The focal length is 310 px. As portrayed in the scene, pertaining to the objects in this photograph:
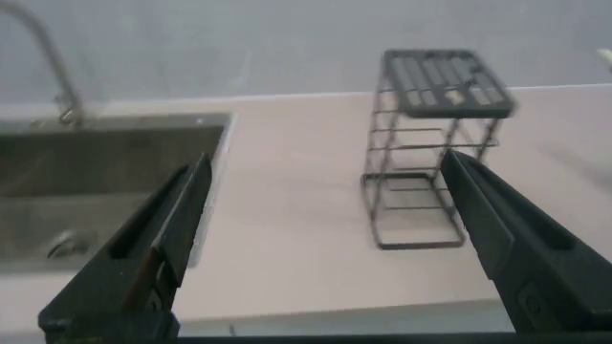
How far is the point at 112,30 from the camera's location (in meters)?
0.714

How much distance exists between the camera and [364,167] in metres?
0.594

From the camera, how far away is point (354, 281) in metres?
0.395

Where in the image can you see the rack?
[435,143]

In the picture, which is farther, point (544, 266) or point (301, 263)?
point (301, 263)

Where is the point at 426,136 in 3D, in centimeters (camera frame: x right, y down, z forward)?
(27.1, -9.3, 72.0)

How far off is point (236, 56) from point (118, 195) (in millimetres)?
467

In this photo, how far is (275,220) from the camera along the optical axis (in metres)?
0.479

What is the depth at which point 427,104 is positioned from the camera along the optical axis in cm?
30.8

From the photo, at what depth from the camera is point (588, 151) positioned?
67.2 centimetres

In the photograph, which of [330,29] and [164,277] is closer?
[164,277]

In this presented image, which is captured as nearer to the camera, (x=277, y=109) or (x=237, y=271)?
(x=237, y=271)

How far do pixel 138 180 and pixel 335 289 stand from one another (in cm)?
62.0

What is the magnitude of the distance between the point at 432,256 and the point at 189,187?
1.311 ft

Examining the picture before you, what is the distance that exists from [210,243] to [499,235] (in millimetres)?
407

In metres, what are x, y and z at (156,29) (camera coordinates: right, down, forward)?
(-0.357, -0.344, 0.720)

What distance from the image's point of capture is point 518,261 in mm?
84

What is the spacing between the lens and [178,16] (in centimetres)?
70.8
